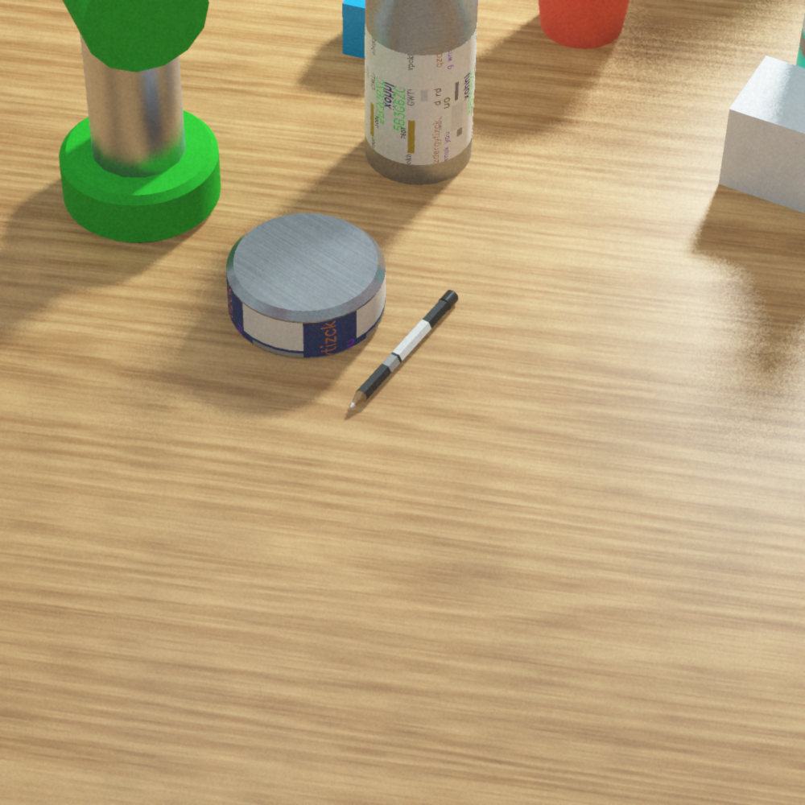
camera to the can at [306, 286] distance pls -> Approximately 1.23 metres.
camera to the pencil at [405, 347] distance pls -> Approximately 1.24 metres.
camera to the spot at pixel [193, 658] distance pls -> Approximately 1.10 metres.
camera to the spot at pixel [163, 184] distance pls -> Approximately 1.28 metres.
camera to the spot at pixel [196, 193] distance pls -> Approximately 1.29 metres.
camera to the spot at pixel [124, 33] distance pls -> Approximately 1.20 metres.
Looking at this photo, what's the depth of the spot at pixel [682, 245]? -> Approximately 1.31 metres.
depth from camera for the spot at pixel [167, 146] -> Approximately 1.28 metres.
